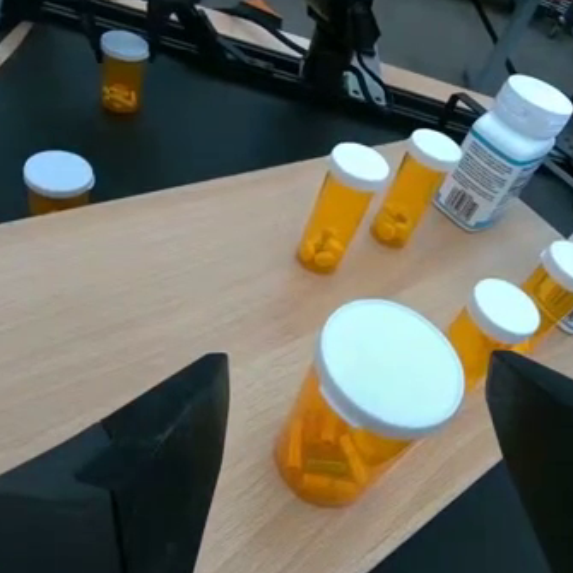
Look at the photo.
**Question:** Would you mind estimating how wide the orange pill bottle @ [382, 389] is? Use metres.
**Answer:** 0.035

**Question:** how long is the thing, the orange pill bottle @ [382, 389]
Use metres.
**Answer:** 0.074

